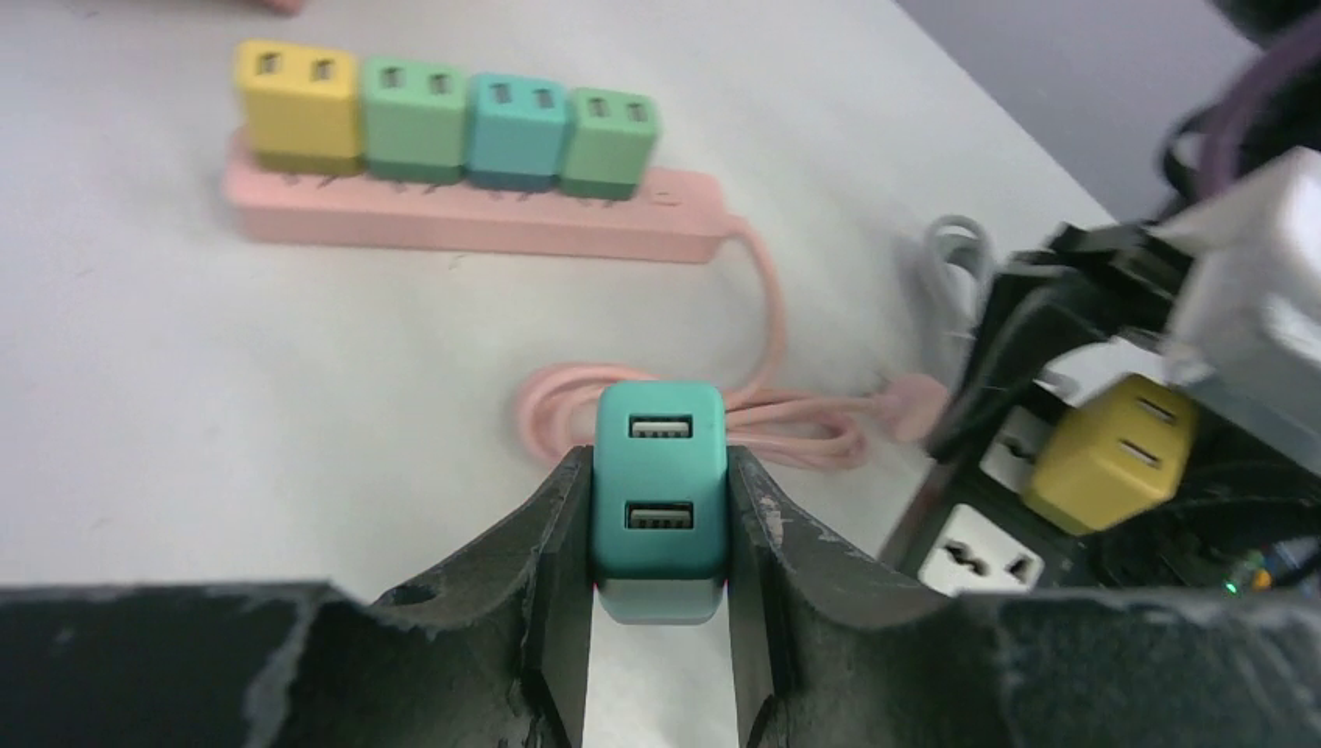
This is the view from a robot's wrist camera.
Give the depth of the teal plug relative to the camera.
13 centimeters, roughly.
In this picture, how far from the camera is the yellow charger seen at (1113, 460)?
Approximately 20 centimeters.
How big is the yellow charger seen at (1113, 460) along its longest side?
Looks like 6 centimeters.
